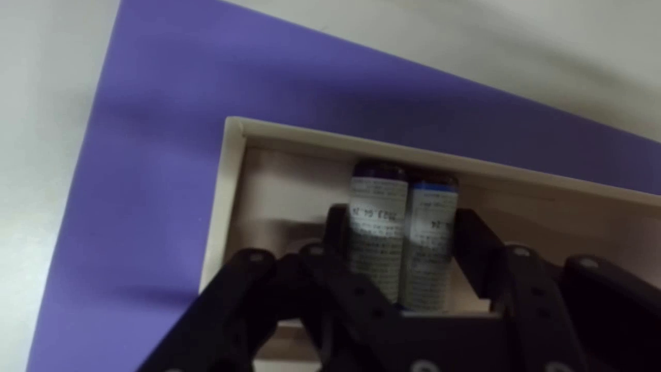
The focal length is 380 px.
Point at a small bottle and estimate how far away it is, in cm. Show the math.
Position in the image: (379, 185)
Opposite edges: (349, 228), (403, 233)
Apparent span = √((403 − 349)² + (233 − 228)²) = 54 px
Actual span ≈ 2.2 cm
Depth = focal length × actual span / apparent span = 380 × 2.2 / 54 = 15.5 cm
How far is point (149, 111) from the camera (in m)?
0.155
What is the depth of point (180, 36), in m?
0.159
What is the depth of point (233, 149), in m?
0.145
